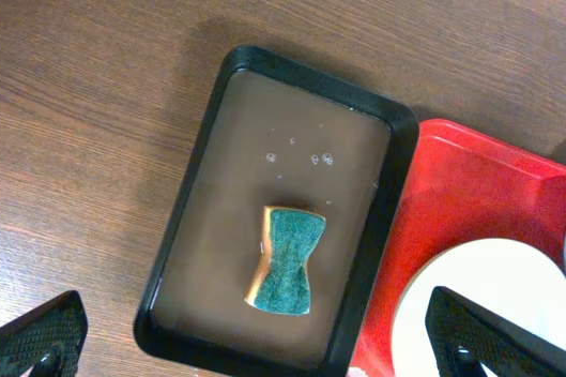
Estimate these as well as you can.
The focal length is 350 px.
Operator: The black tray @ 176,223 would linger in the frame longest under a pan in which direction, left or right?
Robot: left
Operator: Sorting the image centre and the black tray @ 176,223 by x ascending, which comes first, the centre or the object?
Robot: the object
